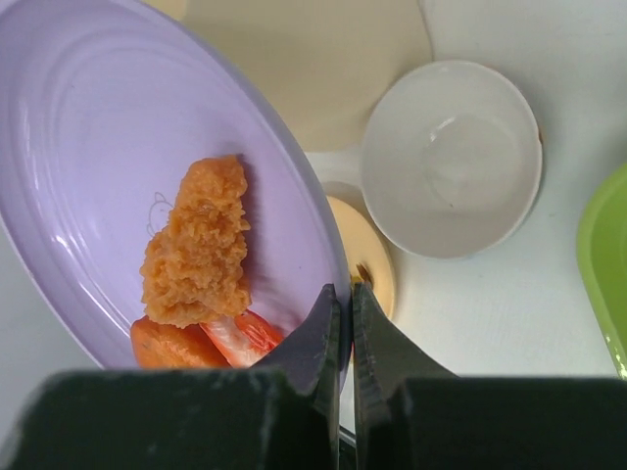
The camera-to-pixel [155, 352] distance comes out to 7.5in.
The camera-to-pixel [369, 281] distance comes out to 18.1in.
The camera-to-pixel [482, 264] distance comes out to 14.9in.
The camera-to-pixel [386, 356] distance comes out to 3.2in.
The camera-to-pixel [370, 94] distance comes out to 13.8in.
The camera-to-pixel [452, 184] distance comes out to 15.1in.
